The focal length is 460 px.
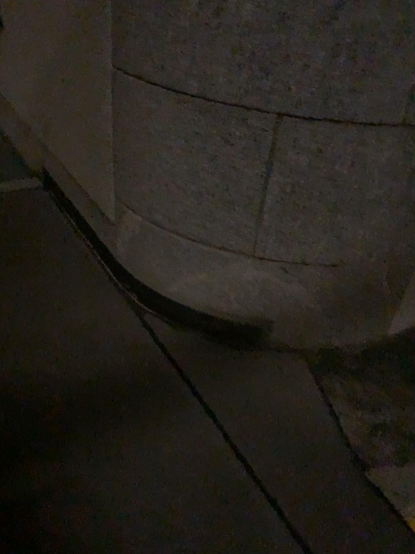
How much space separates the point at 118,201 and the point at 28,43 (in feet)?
4.07

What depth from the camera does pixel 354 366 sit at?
1.88 metres

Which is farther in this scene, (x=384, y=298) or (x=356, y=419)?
(x=384, y=298)

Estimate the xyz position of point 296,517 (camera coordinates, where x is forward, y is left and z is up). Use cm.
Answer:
(135, -26, -72)

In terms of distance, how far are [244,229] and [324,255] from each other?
30cm

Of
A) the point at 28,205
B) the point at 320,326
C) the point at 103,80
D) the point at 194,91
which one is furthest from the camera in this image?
the point at 28,205

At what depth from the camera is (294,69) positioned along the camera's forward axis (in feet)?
4.21

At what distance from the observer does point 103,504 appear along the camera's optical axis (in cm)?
134

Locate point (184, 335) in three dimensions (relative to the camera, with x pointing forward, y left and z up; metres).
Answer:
(1.92, 0.10, -0.27)

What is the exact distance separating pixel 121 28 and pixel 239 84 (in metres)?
0.50

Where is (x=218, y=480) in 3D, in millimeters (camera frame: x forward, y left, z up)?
(1422, -36, -650)

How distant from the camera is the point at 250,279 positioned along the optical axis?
173 centimetres

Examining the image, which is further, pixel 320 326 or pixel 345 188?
pixel 320 326

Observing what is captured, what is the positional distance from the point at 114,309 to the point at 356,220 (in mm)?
1083

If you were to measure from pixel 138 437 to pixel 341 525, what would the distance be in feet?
2.22

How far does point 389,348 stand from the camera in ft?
6.54

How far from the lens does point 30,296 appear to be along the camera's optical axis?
80.1 inches

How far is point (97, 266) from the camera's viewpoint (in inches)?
89.2

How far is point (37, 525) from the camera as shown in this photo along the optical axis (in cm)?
127

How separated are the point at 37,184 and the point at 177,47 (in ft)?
5.84

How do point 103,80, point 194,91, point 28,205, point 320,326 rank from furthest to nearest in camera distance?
1. point 28,205
2. point 320,326
3. point 103,80
4. point 194,91

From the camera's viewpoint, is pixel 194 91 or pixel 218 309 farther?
pixel 218 309

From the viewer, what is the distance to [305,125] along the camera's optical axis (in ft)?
4.49
